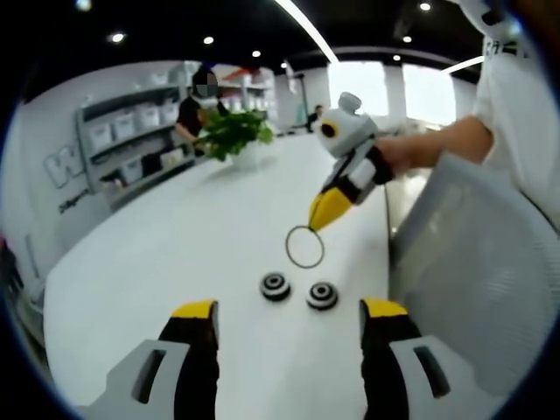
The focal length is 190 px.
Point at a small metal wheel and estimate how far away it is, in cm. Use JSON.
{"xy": [275, 286], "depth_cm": 23.9}
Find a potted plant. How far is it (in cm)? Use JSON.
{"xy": [234, 135], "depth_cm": 73.4}
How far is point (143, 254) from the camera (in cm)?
37.0
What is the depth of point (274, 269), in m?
0.293
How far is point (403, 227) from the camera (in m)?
0.278
